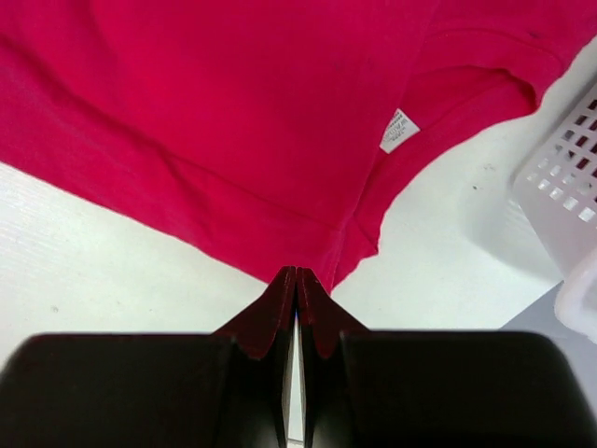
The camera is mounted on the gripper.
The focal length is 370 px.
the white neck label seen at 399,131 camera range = 222 millimeters
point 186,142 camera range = 201 millimeters
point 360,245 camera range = 267 millimeters
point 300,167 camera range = 222 millimeters
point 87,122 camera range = 185 millimeters
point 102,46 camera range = 168 millimeters
